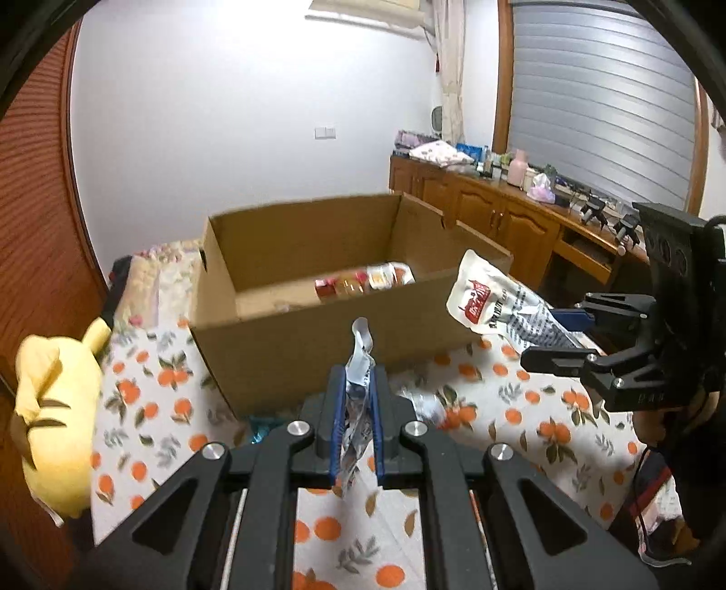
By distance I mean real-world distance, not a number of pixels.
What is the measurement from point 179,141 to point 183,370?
6.102ft

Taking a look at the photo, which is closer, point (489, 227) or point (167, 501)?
point (167, 501)

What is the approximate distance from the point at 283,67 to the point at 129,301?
1.774m

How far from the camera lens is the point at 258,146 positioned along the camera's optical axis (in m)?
1.649

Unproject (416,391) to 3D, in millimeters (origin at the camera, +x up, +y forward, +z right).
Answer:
(-93, 273, 56)

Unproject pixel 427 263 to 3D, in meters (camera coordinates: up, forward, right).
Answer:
(0.054, 0.394, 0.096)

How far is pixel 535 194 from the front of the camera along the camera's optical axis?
4.013 ft

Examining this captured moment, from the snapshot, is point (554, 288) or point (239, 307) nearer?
point (239, 307)

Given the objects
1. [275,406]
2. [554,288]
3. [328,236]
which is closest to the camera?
[275,406]

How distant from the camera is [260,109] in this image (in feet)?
4.871

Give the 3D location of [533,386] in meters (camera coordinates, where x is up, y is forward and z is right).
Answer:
(-0.101, 0.274, 0.203)

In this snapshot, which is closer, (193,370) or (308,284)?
(193,370)

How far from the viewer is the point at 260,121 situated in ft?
5.067

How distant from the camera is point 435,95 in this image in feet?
6.240

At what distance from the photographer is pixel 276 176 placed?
1.844 m

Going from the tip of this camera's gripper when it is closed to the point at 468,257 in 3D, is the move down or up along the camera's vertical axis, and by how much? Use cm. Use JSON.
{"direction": "up", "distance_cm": 7.0}

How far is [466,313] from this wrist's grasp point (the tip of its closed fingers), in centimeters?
8.6

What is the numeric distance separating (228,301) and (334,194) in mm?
2029

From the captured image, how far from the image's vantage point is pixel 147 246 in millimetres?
1594

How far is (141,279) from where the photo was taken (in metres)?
0.729

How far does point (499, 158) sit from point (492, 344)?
5.913 feet

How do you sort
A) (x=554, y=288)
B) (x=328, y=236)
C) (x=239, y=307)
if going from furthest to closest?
1. (x=554, y=288)
2. (x=328, y=236)
3. (x=239, y=307)

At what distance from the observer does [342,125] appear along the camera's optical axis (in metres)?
1.820

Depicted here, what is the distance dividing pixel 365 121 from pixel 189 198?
144.3 centimetres

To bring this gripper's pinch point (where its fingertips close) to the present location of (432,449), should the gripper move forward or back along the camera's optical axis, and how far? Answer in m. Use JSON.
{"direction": "back", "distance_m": 0.060}

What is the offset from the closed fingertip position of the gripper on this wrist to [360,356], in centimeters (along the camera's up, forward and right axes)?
(0.8, 0.2, 0.0)

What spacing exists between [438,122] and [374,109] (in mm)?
578
